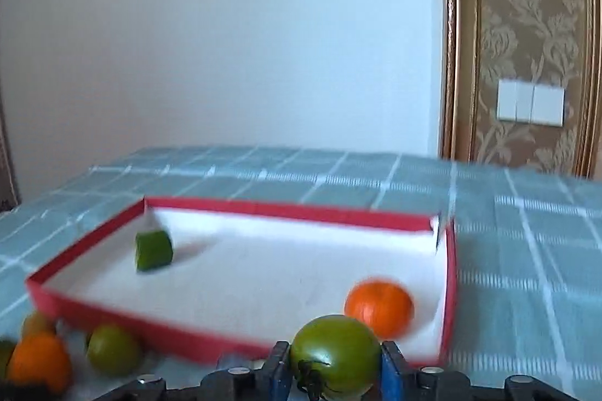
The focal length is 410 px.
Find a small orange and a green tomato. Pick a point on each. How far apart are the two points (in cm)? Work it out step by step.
Small orange: pixel (382, 305), depth ~ 24.6 cm
Green tomato: pixel (333, 352), depth ~ 12.3 cm
Gap across the image ~ 2.9 cm
Depth gap = 24.6 - 12.3 = 12.3 cm
Total distance = sqrt(gap across the image**2 + depth gap**2) = sqrt(2.9**2 + 12.3**2) = 12.6 cm
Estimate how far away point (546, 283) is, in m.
0.317
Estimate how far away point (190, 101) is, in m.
0.892
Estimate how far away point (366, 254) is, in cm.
35.8
